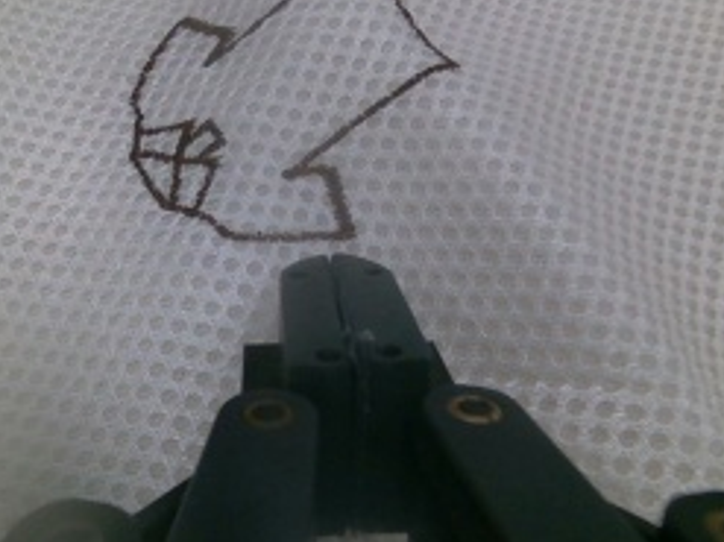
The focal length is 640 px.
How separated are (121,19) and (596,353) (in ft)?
0.366

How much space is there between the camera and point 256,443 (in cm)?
6.3

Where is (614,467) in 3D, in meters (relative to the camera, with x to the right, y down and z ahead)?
(0.033, 0.026, 0.089)

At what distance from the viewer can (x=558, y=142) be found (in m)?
0.129

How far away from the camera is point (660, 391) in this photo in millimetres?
95

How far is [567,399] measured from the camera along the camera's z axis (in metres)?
0.094

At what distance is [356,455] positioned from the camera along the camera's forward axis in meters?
0.077

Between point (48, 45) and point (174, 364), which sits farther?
point (48, 45)

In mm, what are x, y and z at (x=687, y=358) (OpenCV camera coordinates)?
(53, 14, 112)

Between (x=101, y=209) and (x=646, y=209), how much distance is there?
0.102 m

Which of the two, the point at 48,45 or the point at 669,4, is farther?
the point at 669,4

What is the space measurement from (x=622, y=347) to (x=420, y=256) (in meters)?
0.031

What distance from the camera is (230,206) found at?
4.47 inches

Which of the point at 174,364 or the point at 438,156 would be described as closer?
the point at 174,364

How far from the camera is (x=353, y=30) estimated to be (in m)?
0.130

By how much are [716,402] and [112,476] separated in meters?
0.086

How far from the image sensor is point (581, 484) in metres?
0.061
